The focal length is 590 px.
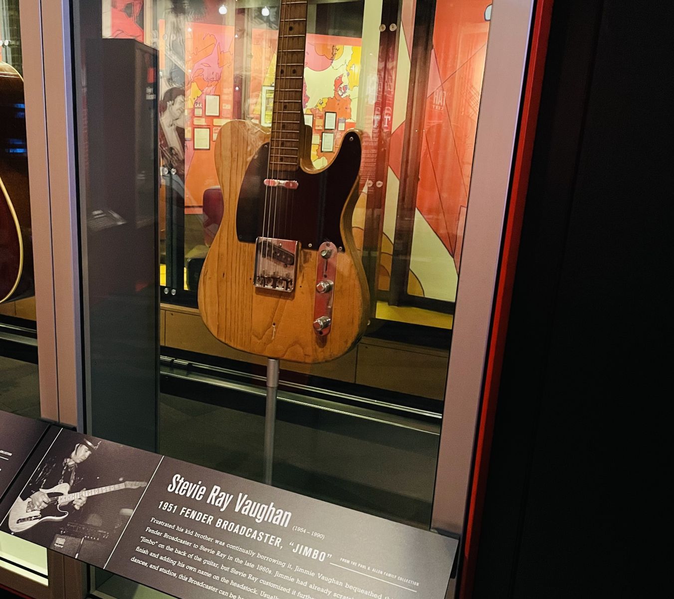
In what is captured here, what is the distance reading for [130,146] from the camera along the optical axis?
1.22m

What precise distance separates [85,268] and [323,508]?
0.64 meters

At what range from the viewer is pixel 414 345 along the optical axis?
1.25 metres

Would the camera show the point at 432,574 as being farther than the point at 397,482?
No

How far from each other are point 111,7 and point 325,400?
3.11ft

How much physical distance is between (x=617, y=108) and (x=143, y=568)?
0.94 m

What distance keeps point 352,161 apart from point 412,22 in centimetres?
34

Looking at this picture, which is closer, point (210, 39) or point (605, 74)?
point (605, 74)

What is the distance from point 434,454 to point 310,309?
380mm

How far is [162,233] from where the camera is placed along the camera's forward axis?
138 centimetres

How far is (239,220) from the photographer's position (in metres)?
1.20

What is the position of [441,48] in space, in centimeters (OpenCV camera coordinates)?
(21, -50, 116)

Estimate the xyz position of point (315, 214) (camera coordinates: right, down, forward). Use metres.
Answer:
(-0.04, -0.17, 1.15)

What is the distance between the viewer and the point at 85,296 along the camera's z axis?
1143 millimetres

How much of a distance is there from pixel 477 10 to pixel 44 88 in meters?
0.80

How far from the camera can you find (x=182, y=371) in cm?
143

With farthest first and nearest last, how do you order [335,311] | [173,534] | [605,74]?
1. [335,311]
2. [173,534]
3. [605,74]

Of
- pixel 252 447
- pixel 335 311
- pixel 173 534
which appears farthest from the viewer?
pixel 252 447

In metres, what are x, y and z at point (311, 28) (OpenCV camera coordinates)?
(-0.05, -0.55, 1.20)

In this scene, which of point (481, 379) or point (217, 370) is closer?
point (481, 379)

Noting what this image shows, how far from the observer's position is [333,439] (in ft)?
4.52

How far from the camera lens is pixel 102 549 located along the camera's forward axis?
37.8 inches

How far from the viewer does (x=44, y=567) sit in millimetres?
1281
